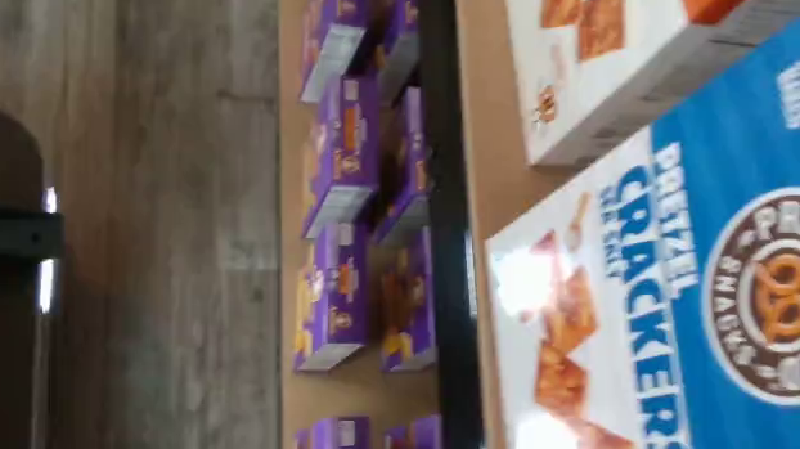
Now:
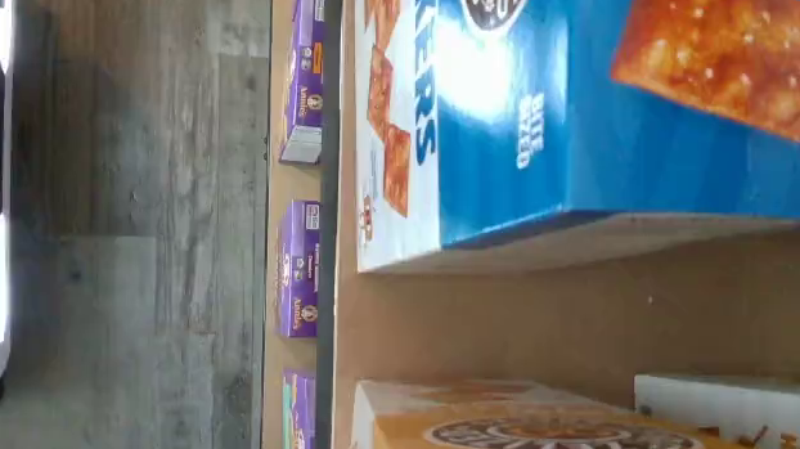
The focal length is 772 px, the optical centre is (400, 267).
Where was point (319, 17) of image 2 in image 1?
[346, 241]
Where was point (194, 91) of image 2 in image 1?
[204, 309]
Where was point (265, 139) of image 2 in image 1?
[276, 349]
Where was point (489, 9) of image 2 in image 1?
[767, 376]
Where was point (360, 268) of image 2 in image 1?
out of view
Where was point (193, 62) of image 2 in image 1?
[202, 281]
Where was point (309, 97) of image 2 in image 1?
[338, 315]
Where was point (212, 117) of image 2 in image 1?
[222, 332]
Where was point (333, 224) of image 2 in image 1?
out of view
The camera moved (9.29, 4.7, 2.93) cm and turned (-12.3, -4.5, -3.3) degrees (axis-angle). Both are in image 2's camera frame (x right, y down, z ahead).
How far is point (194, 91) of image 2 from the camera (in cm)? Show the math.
Same point in image 1: (204, 309)
Lens distortion: small
With the camera's turn undone = (204, 309) rotated by (12.3, 4.5, 3.3) degrees = (268, 133)
Disparity in x = 268 − 194 = 74 px
Pixels from centre = 268 − 400 = -132 px
Depth = (focal length × move right − pixels from centre × move ahead) ÷ disparity = (772 × 9.29 − (-132) × 2.93) ÷ 74 = (7171.88 − (-386.76)) ÷ 74 = 7558.64 ÷ 74 = 102.1 cm
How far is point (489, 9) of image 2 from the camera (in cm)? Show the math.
Same point in image 1: (767, 376)
Lens distortion: small
With the camera's turn undone = (767, 376) rotated by (12.3, 4.5, 3.3) degrees = (838, 234)
Disparity in x = 838 − 489 = 349 px
Pixels from centre = 838 − 400 = 438 px
Depth = (focal length × move right − pixels from centre × move ahead) ÷ disparity = (772 × 9.29 − 438 × 2.93) ÷ 349 = (7171.88 − 1283.34) ÷ 349 = 5888.54 ÷ 349 = 16.9 cm
